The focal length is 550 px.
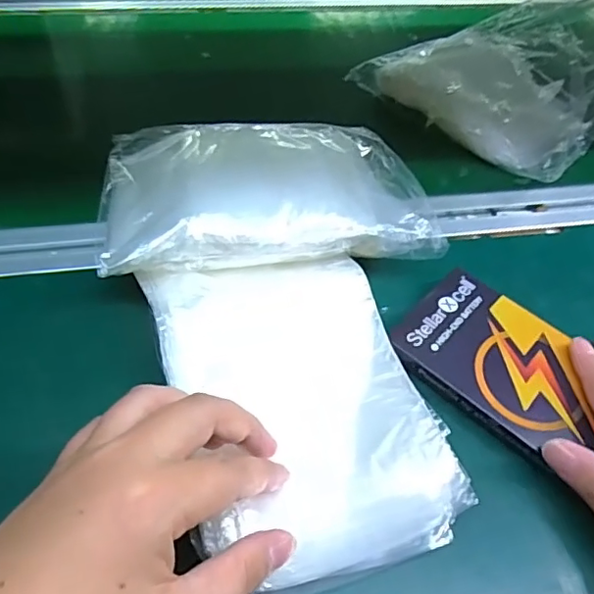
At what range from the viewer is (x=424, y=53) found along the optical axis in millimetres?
457

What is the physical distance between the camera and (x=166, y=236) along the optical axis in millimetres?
302

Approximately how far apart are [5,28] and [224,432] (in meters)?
0.54

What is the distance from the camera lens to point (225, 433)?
0.23 m

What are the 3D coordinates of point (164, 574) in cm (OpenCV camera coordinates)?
(-4.3, 9.0, 17.9)

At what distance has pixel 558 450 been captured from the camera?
26.6 cm

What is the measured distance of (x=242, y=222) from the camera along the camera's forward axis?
311mm

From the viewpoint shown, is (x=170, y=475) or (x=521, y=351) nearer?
(x=170, y=475)

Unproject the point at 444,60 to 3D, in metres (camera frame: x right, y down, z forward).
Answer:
(0.119, -0.191, 0.446)

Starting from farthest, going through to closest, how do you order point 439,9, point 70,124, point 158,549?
point 70,124 → point 439,9 → point 158,549

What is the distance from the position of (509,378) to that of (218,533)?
0.568ft

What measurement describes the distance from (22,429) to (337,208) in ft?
0.73

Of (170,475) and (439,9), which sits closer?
(170,475)

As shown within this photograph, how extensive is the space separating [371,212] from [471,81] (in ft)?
0.64

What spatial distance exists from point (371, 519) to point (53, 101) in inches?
25.43

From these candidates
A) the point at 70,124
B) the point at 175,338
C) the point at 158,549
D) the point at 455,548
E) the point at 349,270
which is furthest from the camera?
the point at 70,124

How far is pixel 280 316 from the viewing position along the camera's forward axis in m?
0.31

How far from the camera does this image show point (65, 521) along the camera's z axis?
171 millimetres

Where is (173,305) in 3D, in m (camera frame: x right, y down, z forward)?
(-0.068, 0.005, 0.301)

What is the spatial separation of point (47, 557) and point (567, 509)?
22.9cm

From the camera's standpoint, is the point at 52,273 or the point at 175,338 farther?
the point at 52,273

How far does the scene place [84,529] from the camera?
0.17 metres

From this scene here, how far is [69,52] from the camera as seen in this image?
65.0cm
